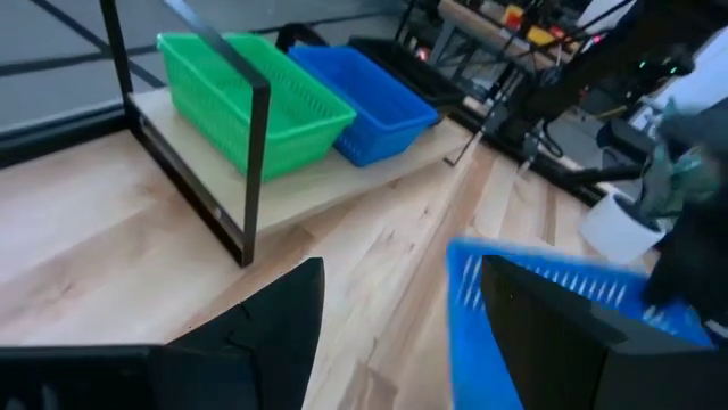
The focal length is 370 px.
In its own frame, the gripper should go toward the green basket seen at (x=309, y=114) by 73 millimetres to the left and 15 millimetres up.
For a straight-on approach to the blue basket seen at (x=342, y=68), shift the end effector 44 millimetres to the left and 63 millimetres up.
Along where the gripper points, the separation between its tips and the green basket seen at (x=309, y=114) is 309 millimetres.
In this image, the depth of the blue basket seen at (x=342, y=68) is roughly 483 millimetres.
